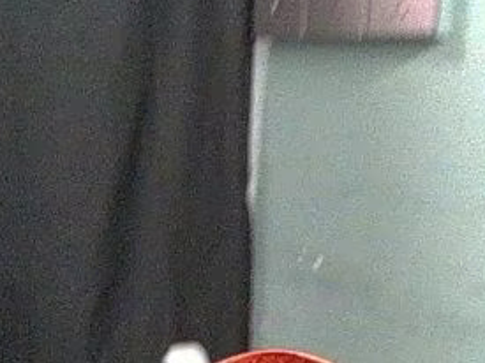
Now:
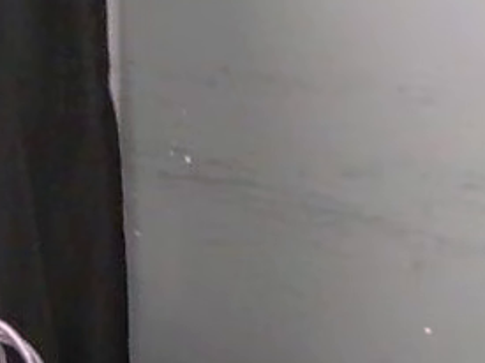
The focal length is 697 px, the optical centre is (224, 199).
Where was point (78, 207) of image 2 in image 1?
[211, 300]
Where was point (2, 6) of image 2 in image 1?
[162, 119]
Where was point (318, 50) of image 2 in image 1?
[452, 175]
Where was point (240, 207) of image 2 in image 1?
[367, 312]
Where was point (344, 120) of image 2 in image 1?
[475, 241]
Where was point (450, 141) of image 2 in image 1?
out of view
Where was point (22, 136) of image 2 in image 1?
[167, 234]
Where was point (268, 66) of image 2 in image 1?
[403, 186]
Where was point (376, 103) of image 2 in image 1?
out of view
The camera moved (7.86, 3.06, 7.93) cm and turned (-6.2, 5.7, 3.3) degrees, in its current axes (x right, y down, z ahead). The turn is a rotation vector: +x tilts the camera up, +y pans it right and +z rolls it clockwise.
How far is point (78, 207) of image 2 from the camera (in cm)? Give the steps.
In image 1: (211, 300)
Lens distortion: small
Corrected for the turn = (211, 300) rotated by (6.2, -5.7, -3.3) degrees = (145, 227)
Shift in x = 145 − 78 = 67 px
Pixels from centre = 145 − 224 = -79 px
Depth = (focal length × move right − pixels from centre × move ahead) / shift = (697 × 7.86 − (-79) × 7.93) / 67 = (5478.42 − (-626.47)) / 67 = 6104.89 / 67 = 91.1 cm
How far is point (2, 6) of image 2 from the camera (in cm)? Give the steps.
In image 1: (162, 119)
Lens distortion: small
Corrected for the turn = (162, 119) rotated by (6.2, -5.7, -3.3) degrees = (83, 45)
Shift in x = 83 − 2 = 81 px
Pixels from centre = 83 − 224 = -141 px
Depth = (focal length × move right − pixels from centre × move ahead) / shift = (697 × 7.86 − (-141) × 7.93) / 81 = (5478.42 − (-1118.13)) / 81 = 6596.55 / 81 = 81.4 cm
